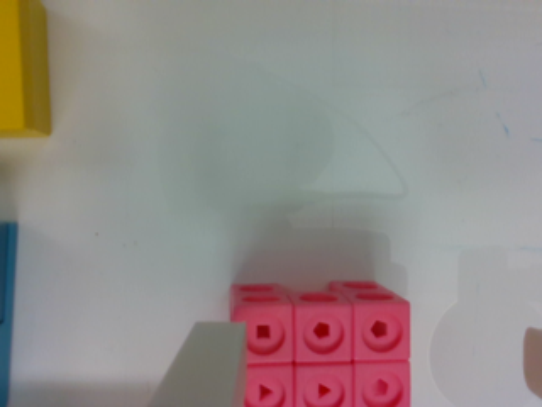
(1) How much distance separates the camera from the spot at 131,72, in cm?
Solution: 20.2 centimetres
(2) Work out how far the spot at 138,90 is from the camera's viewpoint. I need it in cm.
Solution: 20.2 centimetres
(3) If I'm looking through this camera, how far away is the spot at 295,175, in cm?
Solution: 20.9 centimetres
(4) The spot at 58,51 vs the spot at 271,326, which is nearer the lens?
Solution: The spot at 271,326
